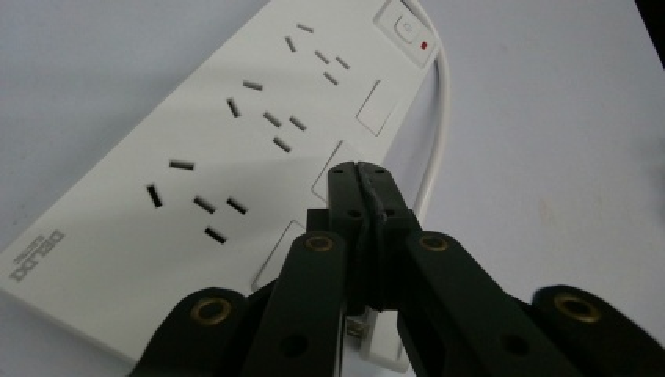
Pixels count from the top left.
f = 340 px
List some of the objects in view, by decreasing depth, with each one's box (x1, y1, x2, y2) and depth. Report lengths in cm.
- white cable: [405, 0, 450, 223]; 17.9 cm
- white power strip: [0, 0, 438, 360]; 12.1 cm

